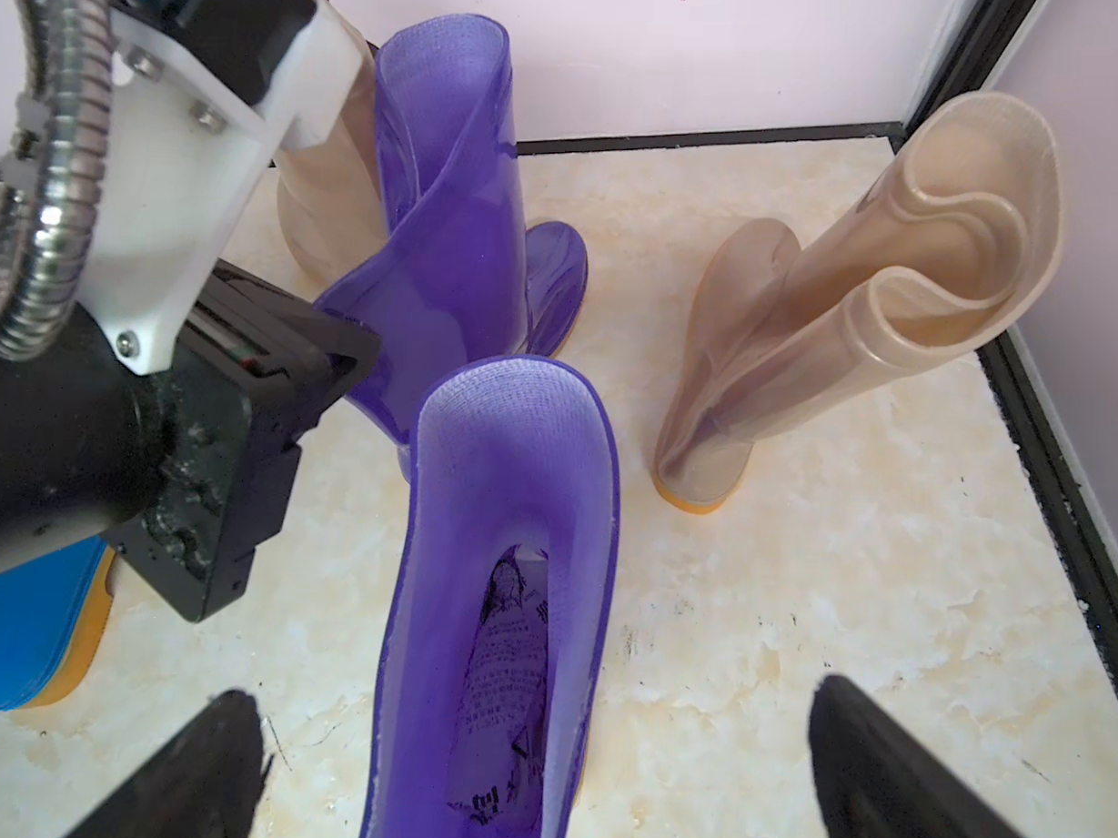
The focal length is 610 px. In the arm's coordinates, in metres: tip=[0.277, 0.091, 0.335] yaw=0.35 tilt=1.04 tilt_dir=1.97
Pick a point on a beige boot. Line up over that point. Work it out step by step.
Beige boot: pixel (821, 321)
Spot straight below the gripper: (577, 775)
Gap right in the picture ≈ 0.098 m
Gap up in the picture ≈ 0.128 m
Picture right, in the arm's axes = (cos(yaw), sin(yaw)) = (cos(0.35), sin(0.35)) = (0.939, 0.343)
Picture up, in the arm's axes = (-sin(yaw), cos(yaw)) = (-0.343, 0.939)
Move = gap right * picture right + gap up * picture up = 0.098 * (0.939, 0.343) + 0.128 * (-0.343, 0.939) = (0.048, 0.154) m
New position = tip + move = (0.277, 0.091) + (0.048, 0.154) = (0.325, 0.245) m
Length of the move = sqrt(0.048^2 + 0.154^2) = 0.161 m
Lined up before moving (within 0.02 m)? 0.161 >= 0.02, so no
